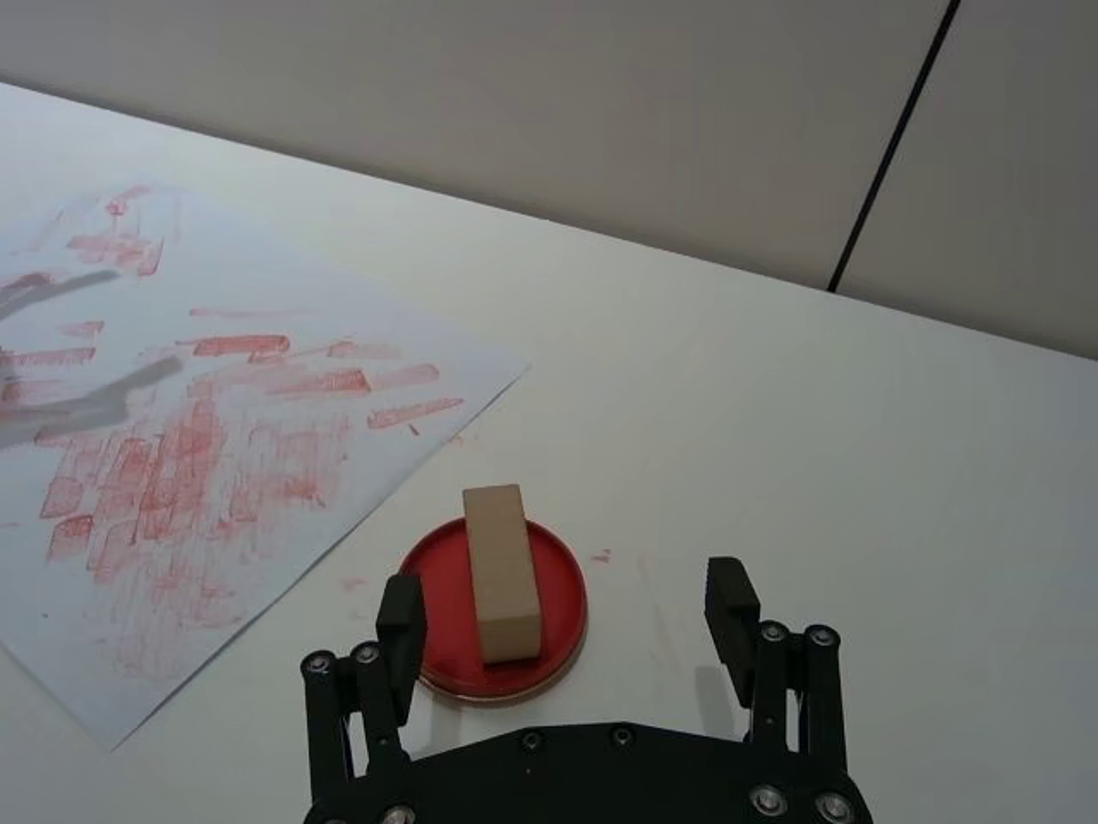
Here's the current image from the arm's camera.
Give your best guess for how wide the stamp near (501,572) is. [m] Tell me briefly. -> Edge to edge, the stamp near (501,572) spans 0.018 m.
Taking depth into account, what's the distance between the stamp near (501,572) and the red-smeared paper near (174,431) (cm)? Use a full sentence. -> A string stretched from the stamp near (501,572) to the red-smeared paper near (174,431) would measure 15.8 cm.
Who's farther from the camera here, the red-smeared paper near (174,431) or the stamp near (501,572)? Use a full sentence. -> In terms of distance to the camera, between the red-smeared paper near (174,431) and the stamp near (501,572) the larger belongs to the red-smeared paper.
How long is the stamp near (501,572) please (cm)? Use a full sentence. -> The overall length of the stamp near (501,572) works out to 5.5 cm.
